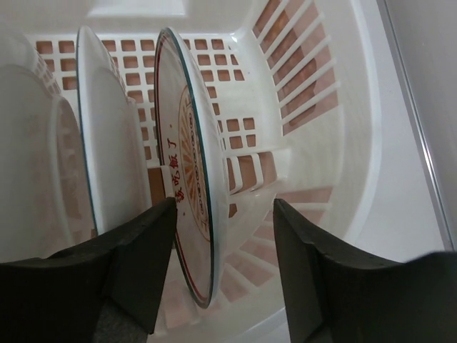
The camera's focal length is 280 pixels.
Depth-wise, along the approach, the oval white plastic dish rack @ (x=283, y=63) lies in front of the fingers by 21.6 cm.
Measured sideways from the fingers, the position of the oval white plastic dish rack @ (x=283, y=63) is 5.9 cm right.
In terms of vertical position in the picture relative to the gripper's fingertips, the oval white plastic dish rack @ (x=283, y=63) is further up.
